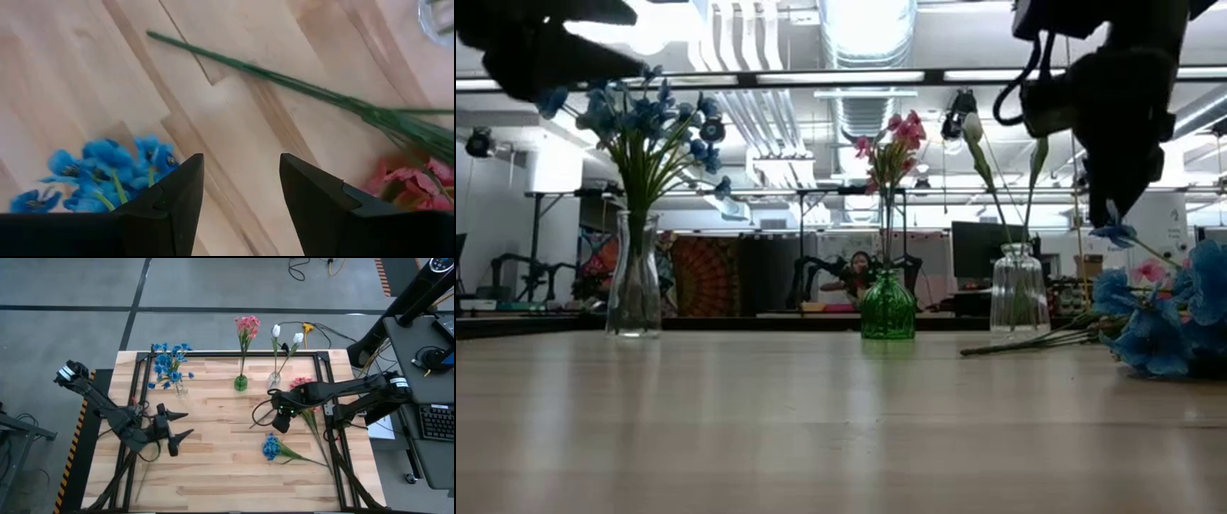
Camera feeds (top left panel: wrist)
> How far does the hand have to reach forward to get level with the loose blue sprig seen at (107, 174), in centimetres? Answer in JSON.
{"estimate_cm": 5.6}
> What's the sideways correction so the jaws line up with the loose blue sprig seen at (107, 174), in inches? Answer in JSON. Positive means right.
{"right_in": -4.0}
